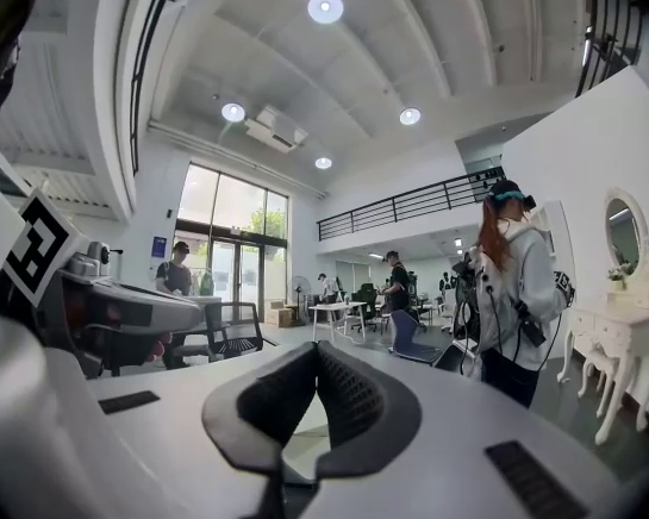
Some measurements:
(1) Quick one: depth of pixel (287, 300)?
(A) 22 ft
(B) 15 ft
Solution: A
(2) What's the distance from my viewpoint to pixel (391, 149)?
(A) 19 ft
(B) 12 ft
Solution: A
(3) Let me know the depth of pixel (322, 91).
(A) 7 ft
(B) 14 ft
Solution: B
